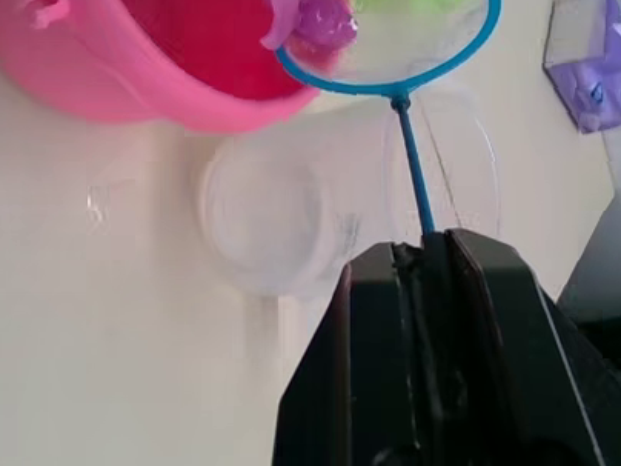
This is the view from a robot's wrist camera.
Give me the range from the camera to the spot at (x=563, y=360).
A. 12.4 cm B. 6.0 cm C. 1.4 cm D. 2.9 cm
B. 6.0 cm
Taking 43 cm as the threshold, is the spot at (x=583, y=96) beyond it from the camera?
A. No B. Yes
B. Yes
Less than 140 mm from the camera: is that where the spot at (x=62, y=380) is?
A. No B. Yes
A. No
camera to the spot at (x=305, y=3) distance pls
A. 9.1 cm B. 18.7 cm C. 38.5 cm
B. 18.7 cm
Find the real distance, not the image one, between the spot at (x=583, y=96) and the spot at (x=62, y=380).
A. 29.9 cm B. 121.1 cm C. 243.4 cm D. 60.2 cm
D. 60.2 cm
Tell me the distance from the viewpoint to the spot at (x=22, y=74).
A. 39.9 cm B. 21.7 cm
B. 21.7 cm
